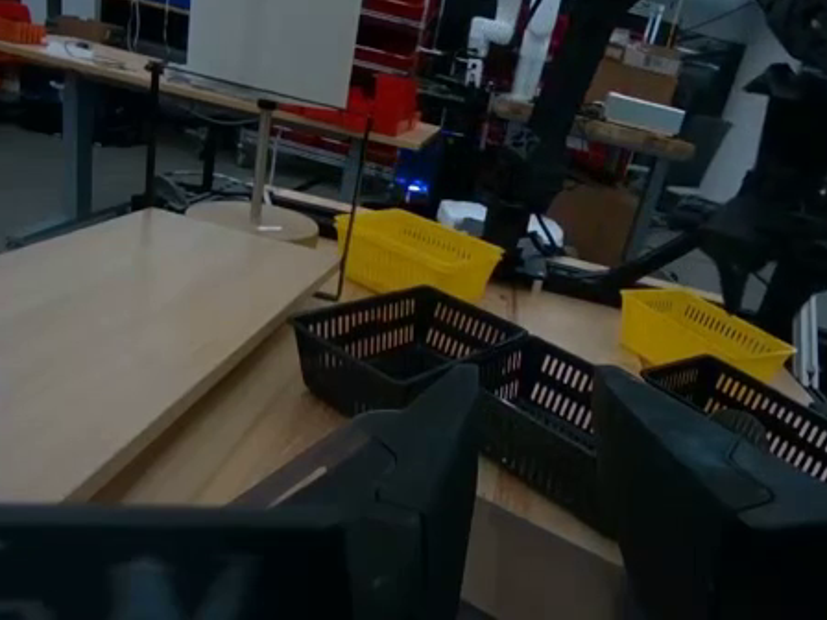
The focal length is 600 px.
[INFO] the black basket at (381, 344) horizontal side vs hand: Left.
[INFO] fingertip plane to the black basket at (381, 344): 14.5 inches.
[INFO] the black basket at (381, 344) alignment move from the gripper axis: 4.1 inches to the left, then 6.3 inches down.
